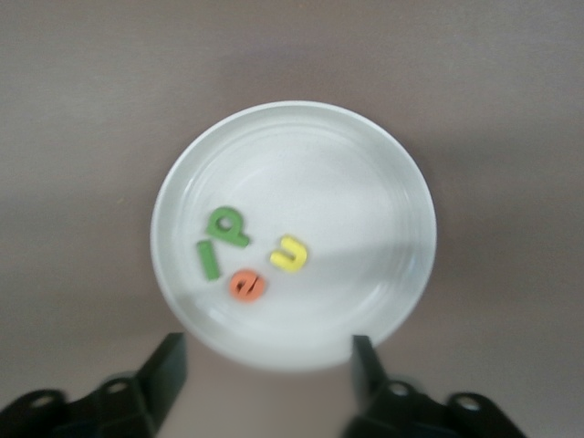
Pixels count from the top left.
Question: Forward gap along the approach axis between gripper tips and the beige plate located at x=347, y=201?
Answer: Around 0.104 m.

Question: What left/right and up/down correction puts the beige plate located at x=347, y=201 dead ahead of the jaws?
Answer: 0.051 m right, then 0.062 m up.

